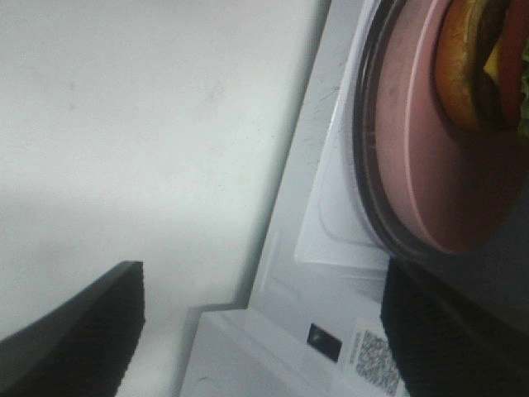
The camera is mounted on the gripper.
1. Suppose a toy car drives from the pink plate @ x=452, y=181 straight to the photo's right side. Does it have to cross the middle of the photo? Return JSON.
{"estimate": "no"}
2. If the hand sits mid-frame, which side of it, left or right, has less room to spare because of the burger @ x=482, y=58? Return JSON.
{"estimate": "right"}
3. If a left-to-right scan line sweeps across the photo, does it pass the gripper after or before the burger @ x=482, y=58? Return JSON.
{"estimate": "before"}
